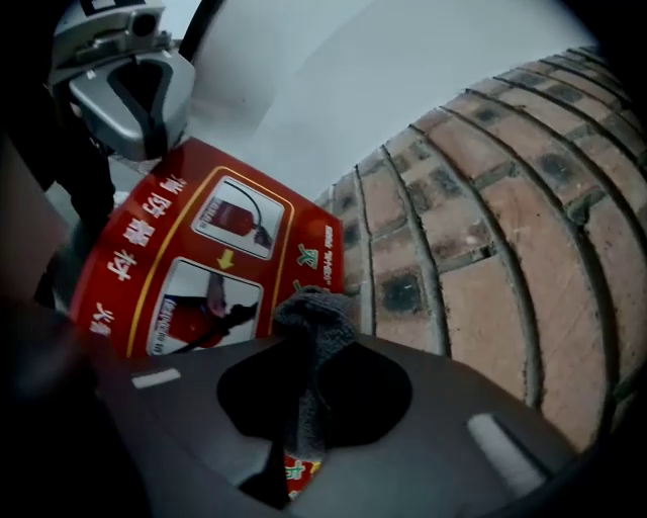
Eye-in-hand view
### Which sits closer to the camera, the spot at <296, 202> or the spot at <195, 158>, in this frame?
spot at <195, 158>

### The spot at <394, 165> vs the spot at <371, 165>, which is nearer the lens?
spot at <394, 165>

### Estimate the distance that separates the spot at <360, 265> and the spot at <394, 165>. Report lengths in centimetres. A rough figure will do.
15

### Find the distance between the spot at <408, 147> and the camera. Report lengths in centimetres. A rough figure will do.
17

